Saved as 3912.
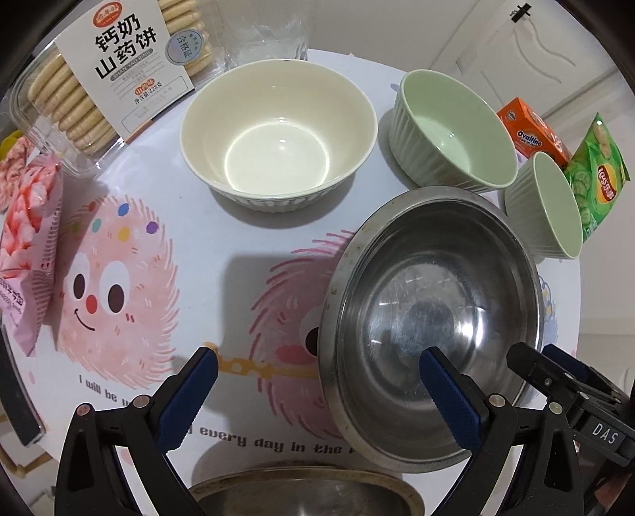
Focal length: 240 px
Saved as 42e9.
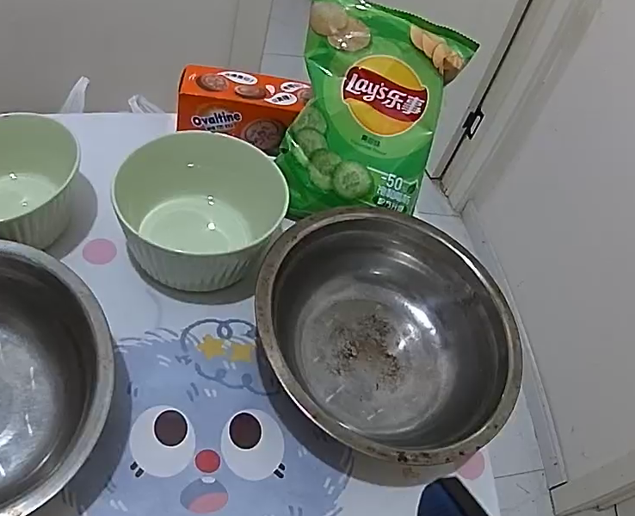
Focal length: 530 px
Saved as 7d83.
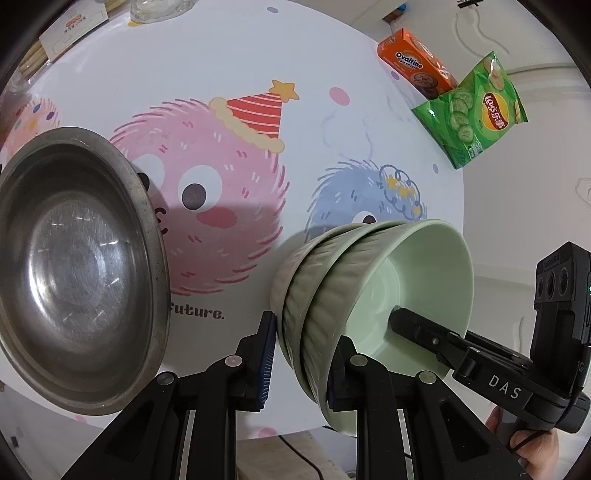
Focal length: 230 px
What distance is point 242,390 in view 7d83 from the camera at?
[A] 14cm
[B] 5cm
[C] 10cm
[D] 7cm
[D]
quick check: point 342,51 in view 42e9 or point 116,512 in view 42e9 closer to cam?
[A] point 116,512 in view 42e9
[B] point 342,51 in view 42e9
[A]
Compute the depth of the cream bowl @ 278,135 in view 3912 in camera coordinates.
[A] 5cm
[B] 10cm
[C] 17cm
[C]
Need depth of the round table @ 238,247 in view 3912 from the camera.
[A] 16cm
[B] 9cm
[A]
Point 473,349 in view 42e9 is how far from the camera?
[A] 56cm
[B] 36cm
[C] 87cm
[B]
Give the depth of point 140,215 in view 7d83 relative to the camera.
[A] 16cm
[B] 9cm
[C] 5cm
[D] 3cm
[B]
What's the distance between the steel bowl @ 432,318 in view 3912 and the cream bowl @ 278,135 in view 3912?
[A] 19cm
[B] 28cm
[A]
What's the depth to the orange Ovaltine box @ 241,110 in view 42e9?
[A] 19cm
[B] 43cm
[B]
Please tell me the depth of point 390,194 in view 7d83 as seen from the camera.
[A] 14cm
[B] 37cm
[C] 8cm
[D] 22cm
[D]
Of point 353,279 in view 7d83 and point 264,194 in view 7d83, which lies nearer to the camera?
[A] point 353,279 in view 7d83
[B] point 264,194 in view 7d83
[A]
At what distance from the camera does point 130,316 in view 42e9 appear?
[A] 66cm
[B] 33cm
[B]
